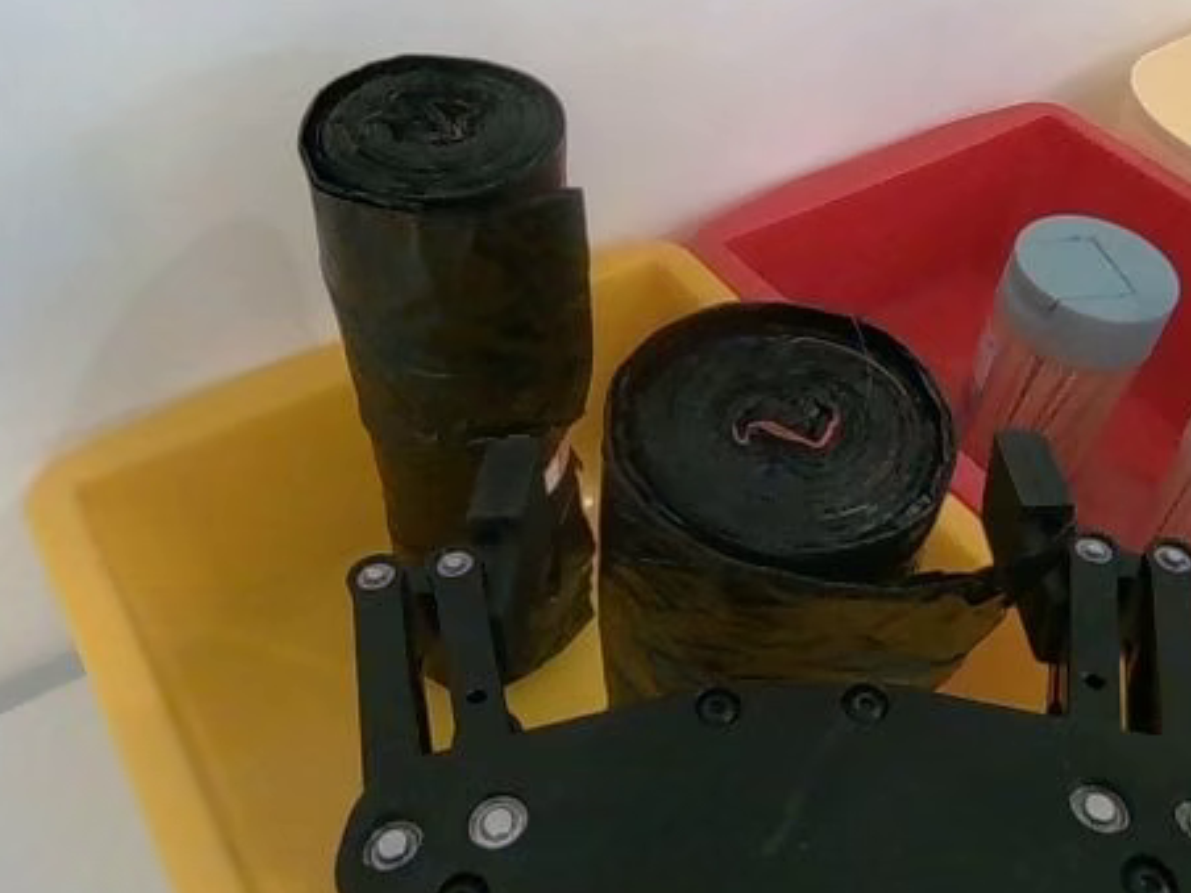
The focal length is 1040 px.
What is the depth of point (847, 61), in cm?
33.1
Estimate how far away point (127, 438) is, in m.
0.239
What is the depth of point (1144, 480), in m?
0.353
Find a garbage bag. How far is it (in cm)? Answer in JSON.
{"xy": [433, 156], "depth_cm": 17.0}
